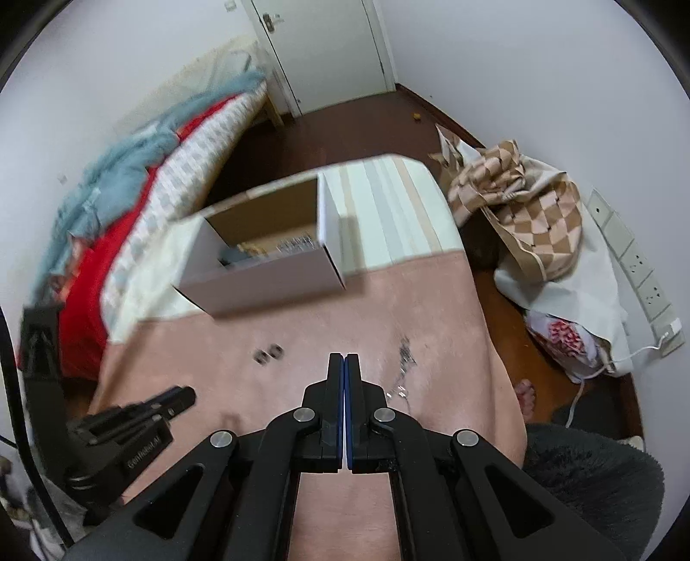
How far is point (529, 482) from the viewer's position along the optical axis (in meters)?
0.043

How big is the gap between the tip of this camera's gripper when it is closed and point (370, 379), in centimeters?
10.2

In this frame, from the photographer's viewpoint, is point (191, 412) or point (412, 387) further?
point (191, 412)

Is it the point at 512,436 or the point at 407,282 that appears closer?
the point at 512,436

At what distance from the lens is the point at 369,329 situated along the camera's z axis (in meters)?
0.246

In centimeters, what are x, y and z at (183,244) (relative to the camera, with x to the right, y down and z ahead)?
(-29.4, -8.9, 42.0)

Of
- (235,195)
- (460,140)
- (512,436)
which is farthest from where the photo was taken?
(235,195)

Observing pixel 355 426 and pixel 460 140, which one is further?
pixel 460 140

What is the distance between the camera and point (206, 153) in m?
0.755

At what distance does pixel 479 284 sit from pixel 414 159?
2.494 ft

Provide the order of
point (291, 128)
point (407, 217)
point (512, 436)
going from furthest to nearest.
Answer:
point (291, 128)
point (407, 217)
point (512, 436)

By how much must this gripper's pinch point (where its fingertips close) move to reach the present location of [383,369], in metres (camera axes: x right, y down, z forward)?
(0.034, 0.029, 0.093)

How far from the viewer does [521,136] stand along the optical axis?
0.648 meters

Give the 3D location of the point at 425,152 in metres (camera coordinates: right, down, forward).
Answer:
(0.415, -0.707, 1.155)

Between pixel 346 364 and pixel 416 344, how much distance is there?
0.436 ft

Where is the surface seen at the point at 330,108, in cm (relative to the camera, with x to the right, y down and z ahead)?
(-10.7, -155.1, 185.1)

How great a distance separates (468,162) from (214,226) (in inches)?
29.96

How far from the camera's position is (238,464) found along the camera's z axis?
6.0cm

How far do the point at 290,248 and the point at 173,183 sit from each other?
59.3cm

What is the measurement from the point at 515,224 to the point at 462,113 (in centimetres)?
87.4

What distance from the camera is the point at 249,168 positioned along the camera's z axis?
1544mm

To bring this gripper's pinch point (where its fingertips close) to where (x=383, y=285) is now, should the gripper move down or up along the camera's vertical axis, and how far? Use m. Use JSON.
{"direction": "up", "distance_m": 0.044}

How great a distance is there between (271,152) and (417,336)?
1781mm

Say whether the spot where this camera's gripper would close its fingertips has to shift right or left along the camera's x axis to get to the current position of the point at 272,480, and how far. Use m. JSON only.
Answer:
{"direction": "left", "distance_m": 0.018}

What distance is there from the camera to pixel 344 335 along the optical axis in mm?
249

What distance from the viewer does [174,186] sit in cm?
61.7

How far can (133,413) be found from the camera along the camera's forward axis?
14.4 centimetres
